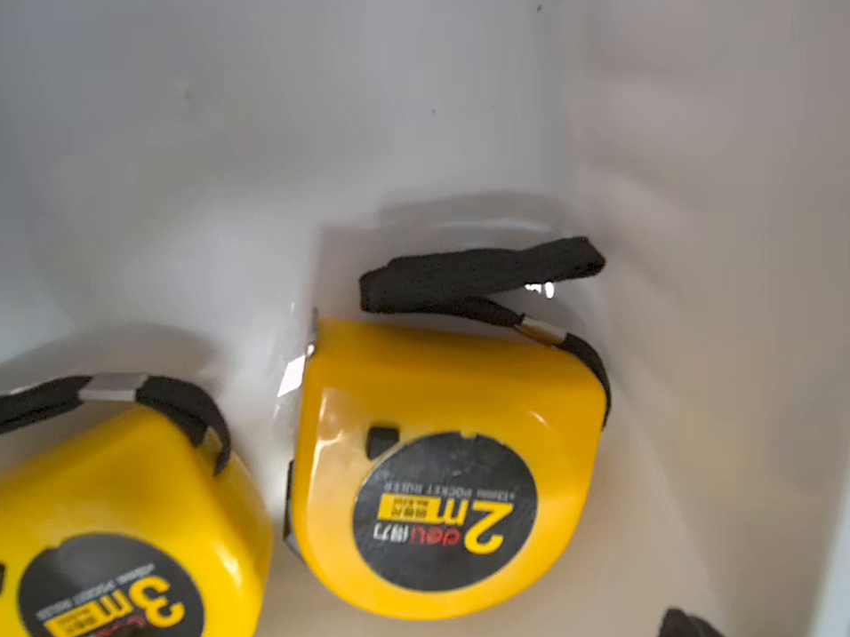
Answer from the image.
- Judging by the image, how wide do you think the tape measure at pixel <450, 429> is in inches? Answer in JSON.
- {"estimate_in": 2.2}
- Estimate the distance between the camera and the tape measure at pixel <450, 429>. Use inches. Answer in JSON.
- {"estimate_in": 4.2}
